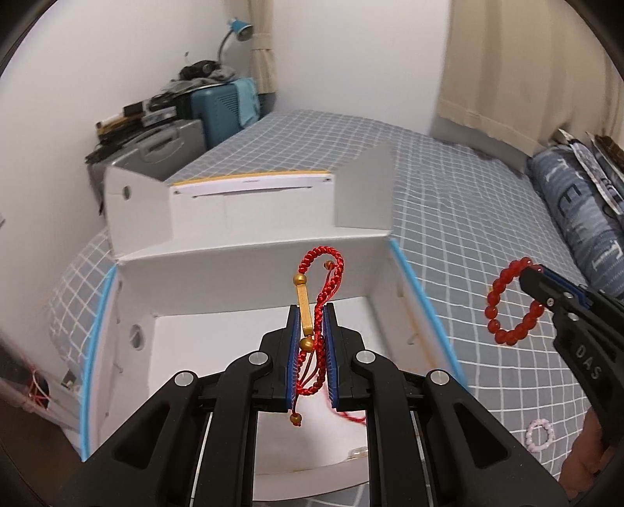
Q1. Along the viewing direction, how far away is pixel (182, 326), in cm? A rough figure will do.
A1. 29 centimeters

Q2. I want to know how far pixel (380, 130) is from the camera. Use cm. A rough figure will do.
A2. 96 centimeters

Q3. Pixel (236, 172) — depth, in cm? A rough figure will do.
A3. 67 centimeters

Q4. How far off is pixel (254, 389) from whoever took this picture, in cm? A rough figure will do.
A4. 6 centimeters

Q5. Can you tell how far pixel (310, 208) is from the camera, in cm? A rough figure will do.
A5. 48 centimeters

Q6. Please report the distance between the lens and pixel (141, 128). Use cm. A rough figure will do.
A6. 63 centimeters

